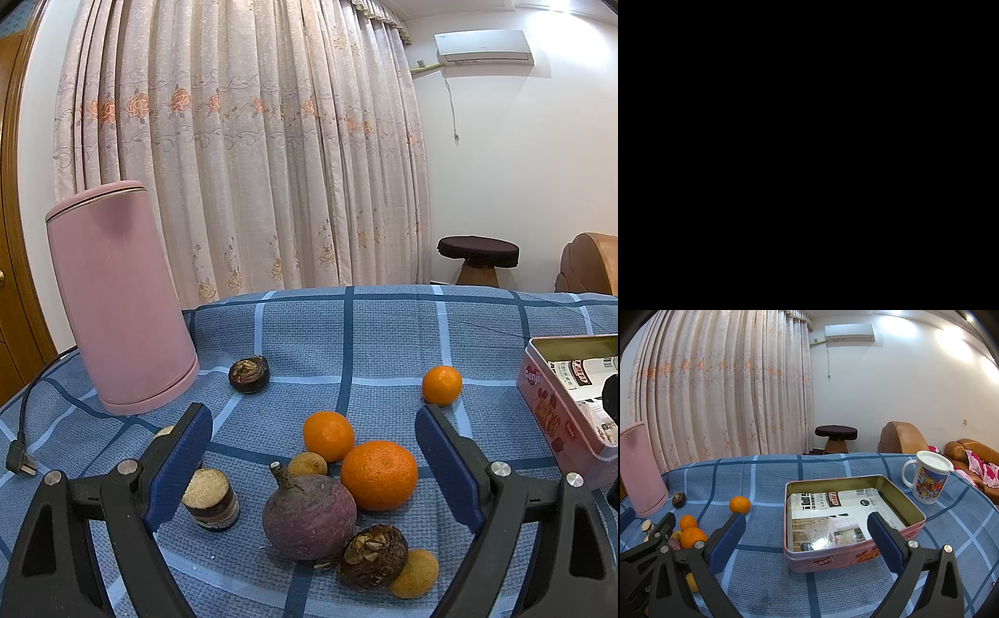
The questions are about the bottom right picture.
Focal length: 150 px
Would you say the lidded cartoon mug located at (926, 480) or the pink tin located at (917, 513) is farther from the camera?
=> The lidded cartoon mug is farther.
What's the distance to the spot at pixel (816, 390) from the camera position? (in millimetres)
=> Roughly 2363 mm from the viewpoint.
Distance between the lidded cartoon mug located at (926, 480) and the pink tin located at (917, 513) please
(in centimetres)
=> Roughly 10.5 cm.
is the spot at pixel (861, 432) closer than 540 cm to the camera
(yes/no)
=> Yes
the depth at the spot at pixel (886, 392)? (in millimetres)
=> Estimated at 1923 mm.
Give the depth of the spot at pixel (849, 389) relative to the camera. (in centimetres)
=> Approximately 216.2 cm.
